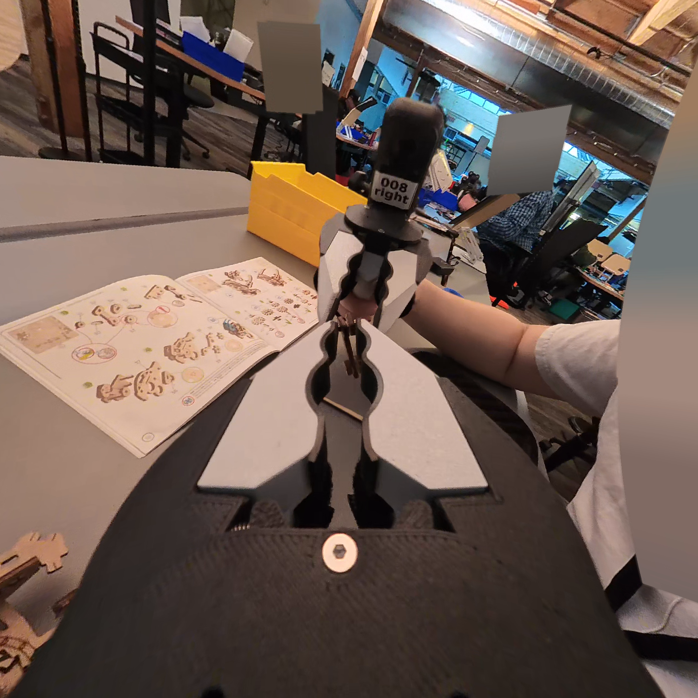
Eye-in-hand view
Point (173, 135) is at a depth of 1.97 metres.
The estimated depth of point (584, 187) from the camera is 1.39 metres.
Between point (173, 135) and point (164, 69), the distance is 0.33 metres.
Seen from the camera, point (460, 246) lies further off than point (342, 422) by about 1.26 metres.
From where the picture was taken, point (165, 220) is about 0.41 metres away.
Point (164, 69) sits 1.75 metres from the camera.
Point (61, 325) sits 0.22 metres from the camera.
